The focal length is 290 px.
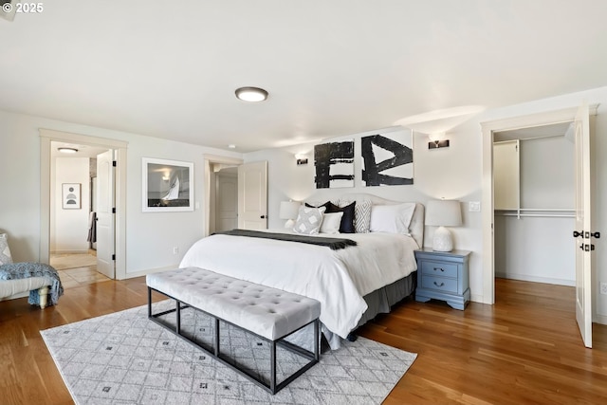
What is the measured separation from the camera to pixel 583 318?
2.42m

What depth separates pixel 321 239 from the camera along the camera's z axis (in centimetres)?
290

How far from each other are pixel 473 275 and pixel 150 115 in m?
4.39

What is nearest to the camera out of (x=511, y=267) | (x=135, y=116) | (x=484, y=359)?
(x=484, y=359)

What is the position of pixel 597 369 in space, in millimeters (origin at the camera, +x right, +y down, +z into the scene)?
(2028, 1153, 2018)

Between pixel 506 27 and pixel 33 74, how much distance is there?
362 cm

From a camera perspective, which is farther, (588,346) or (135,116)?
(135,116)

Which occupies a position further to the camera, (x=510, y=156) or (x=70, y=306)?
(x=510, y=156)

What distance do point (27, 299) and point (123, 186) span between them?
1815mm

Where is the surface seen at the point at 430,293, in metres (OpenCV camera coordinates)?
(1.47, 1.06, 3.39)

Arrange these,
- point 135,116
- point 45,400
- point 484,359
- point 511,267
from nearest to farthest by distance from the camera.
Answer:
point 45,400
point 484,359
point 135,116
point 511,267

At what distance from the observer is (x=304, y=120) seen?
387cm

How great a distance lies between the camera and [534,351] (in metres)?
2.26

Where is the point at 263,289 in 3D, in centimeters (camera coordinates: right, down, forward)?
(-33, 71, 236)

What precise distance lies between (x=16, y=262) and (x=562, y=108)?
6.40 meters

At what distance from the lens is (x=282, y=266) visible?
2.46 meters

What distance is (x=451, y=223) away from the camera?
11.0 ft

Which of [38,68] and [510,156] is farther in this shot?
[510,156]

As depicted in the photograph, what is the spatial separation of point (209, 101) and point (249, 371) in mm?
2592

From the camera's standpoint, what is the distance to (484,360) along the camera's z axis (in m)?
2.13

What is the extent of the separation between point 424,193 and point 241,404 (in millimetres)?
3265

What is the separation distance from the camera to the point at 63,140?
12.9 ft

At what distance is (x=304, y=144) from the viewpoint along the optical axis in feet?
17.2
